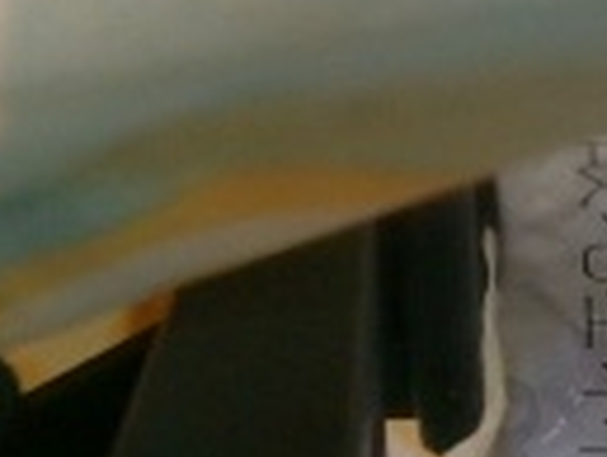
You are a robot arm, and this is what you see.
Where along the depth axis is the surface at (x=101, y=247), counting from the camera? Approximately 8.6 cm
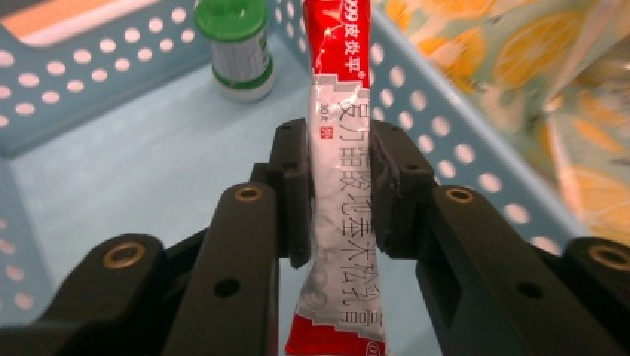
Where along the depth axis is the slim red-and-white sachet @ (x=338, y=223), counting from the camera? Approximately 9.5 cm
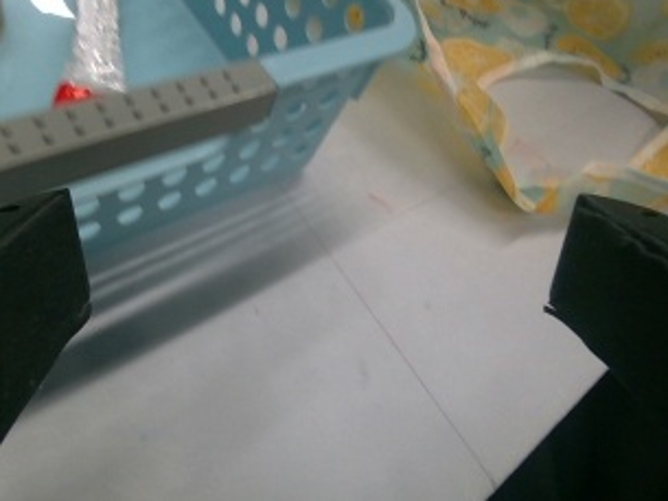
Where along the depth axis is the blue basket @ (x=349, y=55), counting from the camera? Approximately 13.9 cm
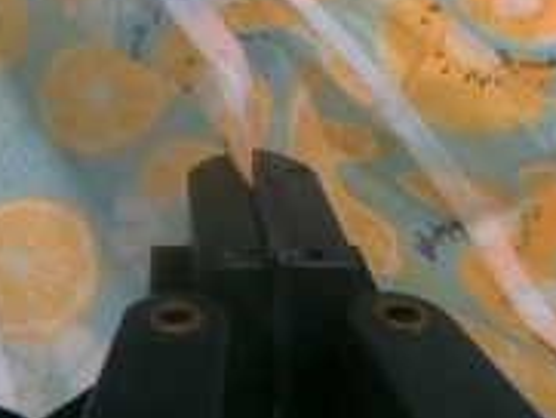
Where along the depth axis is the bag @ (x=486, y=1), counting from the camera? Approximately 25.7 cm
